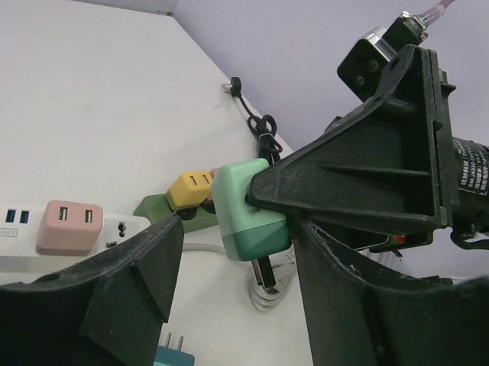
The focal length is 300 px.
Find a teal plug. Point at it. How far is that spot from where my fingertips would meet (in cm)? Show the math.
Where the fingertips would meet: at (238, 218), depth: about 15.0 cm
Teal plug: at (254, 232), depth: about 13.2 cm
Ahead = object depth - fingertip depth = 13.2 - 15.0 = -1.8 cm
Right of the fingertips: about 0.7 cm
Down from the fingertips: about 0.5 cm
Total distance = sqrt(ahead^2 + right^2 + down^2) = sqrt((-1.8)^2 + 0.7^2 + 0.5^2) = 2.0 cm
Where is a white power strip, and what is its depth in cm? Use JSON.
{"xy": [19, 257], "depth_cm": 23.3}
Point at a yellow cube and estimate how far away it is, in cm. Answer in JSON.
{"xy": [189, 191], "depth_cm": 32.1}
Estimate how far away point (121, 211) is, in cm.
34.0
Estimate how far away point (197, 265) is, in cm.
35.8
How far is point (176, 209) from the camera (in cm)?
34.4
